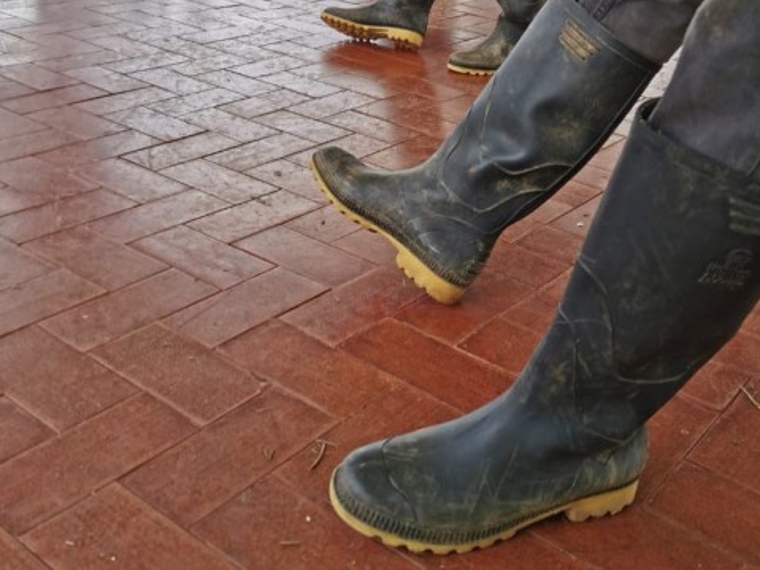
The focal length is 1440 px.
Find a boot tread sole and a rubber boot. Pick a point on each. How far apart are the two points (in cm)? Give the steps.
Boot tread sole: pixel (570, 512), depth ≈ 144.0 cm
Rubber boot: pixel (592, 361), depth ≈ 134.6 cm
Gap in the image plane ≈ 16.7 cm
Depth gap = 144.0 − 134.6 = 9.4 cm
Distance = √(gap in the image plane² + depth gap²) = √(16.7² + 9.4²) = 19.2 cm
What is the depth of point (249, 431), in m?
1.535
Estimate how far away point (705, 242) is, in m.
1.273
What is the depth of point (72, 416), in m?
1.533
